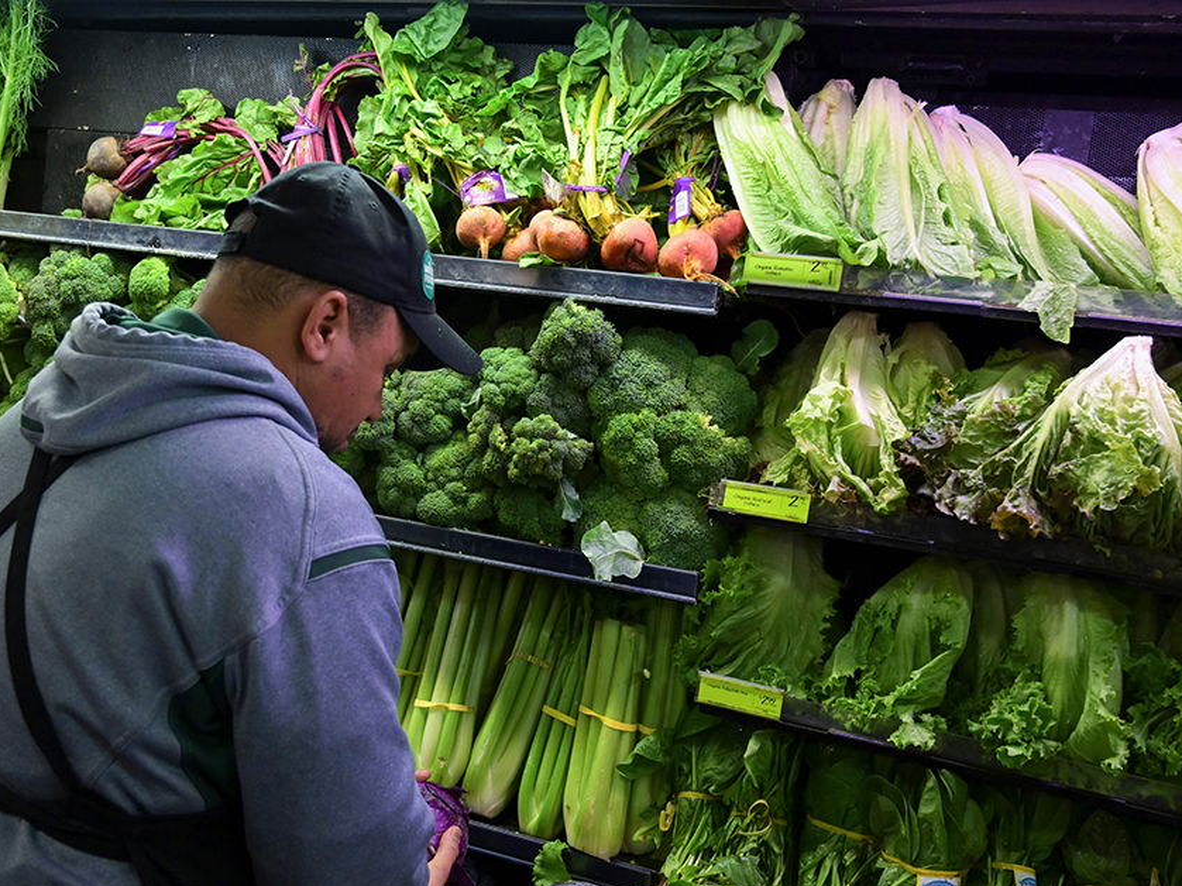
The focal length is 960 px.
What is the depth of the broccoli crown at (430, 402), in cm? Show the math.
Opposite edges: (398, 389), (475, 389)
Real size ≈ 21.5 cm
Size in pixels = 475 - 398 = 77 px
Distance = focal length * real size / size in pixels = 960 * 21.5 / 77 = 268.1 cm
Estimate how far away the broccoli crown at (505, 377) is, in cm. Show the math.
Opposite edges: (508, 347), (508, 416)
Real size ≈ 17.9 cm
Size in pixels = 416 - 347 = 69 px
Distance = focal length * real size / size in pixels = 960 * 17.9 / 69 = 249.0 cm
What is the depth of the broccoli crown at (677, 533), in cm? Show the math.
Opposite edges: (638, 532), (727, 533)
Real size ≈ 22.5 cm
Size in pixels = sqrt((727 - 638)^2 + (533 - 532)^2) = 89 px
Distance = focal length * real size / size in pixels = 960 * 22.5 / 89 = 242.7 cm
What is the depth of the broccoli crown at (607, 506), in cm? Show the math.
Opposite edges: (574, 544), (638, 500)
Real size ≈ 20.2 cm
Size in pixels = sqrt((638 - 574)^2 + (544 - 500)^2) = 78 px
Distance = focal length * real size / size in pixels = 960 * 20.2 / 78 = 248.6 cm
